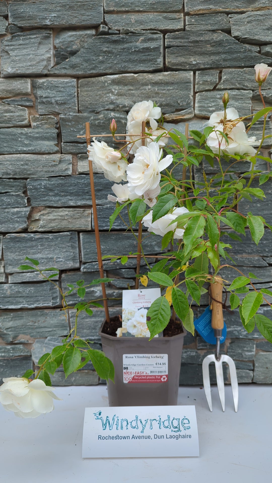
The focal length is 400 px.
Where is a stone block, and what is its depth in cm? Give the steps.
Pixel: (129, 90)
Endpoints: (79, 93), (191, 89)
Span in the image = √((191 - 79)² + (93 - 89)²) = 112 px
Real span ≈ 26.6 cm
Distance = focal length × real span / span in the image = 400 × 26.6 / 112 = 95.0 cm
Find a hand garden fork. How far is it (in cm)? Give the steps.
Pixel: (217, 355)
Endpoints: (216, 278), (223, 410)
Span in the image = √((223 - 216)² + (410 - 278)²) = 132 px
Real span ≈ 29.8 cm
Distance = focal length × real span / span in the image = 400 × 29.8 / 132 = 90.3 cm
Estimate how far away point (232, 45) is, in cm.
92.1
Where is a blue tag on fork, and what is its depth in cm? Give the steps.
Pixel: (207, 327)
Endpoints: (200, 315), (220, 343)
Span in the image = √((220 - 200)² + (343 - 315)²) = 34 px
Real span ≈ 8.0 cm
Distance = focal length × real span / span in the image = 400 × 8.0 / 34 = 94.1 cm
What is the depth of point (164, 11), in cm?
92.1
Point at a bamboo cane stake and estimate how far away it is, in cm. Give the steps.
Pixel: (97, 226)
Endpoints: (86, 122), (107, 320)
Span in the image = √((107 - 86)² + (320 - 122)²) = 199 px
Real span ≈ 43.5 cm
Distance = focal length × real span / span in the image = 400 × 43.5 / 199 = 87.4 cm
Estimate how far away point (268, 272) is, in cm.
96.1
